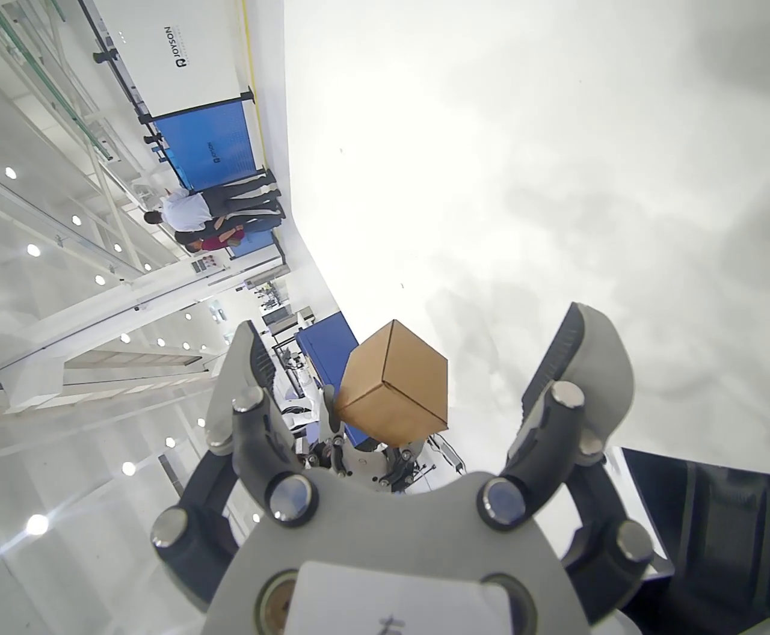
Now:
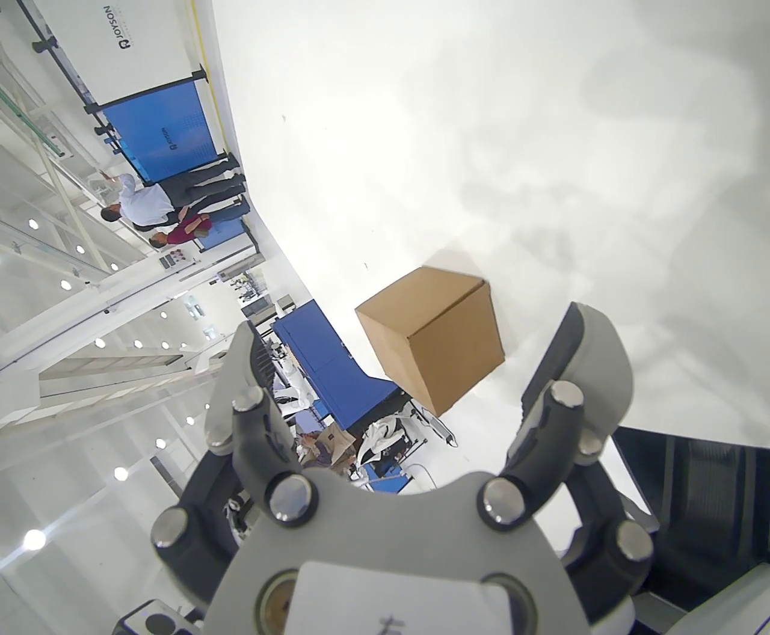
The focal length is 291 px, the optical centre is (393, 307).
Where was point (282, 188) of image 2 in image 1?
[327, 207]
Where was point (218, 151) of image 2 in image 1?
[257, 167]
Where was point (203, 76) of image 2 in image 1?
[251, 97]
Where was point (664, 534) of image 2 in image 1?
[679, 580]
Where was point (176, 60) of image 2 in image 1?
[227, 80]
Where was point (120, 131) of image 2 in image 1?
[169, 142]
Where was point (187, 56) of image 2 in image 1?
[237, 78]
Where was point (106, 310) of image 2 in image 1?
[136, 307]
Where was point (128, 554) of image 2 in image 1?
[126, 549]
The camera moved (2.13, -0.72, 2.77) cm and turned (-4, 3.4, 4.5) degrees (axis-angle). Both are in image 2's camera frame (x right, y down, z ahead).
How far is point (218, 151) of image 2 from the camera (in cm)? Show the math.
Match in image 1: (257, 167)
Lens distortion: too large to triangulate
Depth by eye ~ 395.1 cm
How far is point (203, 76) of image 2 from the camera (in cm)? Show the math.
Match in image 1: (251, 97)
Lens distortion: too large to triangulate
Depth by eye ~ 309.2 cm
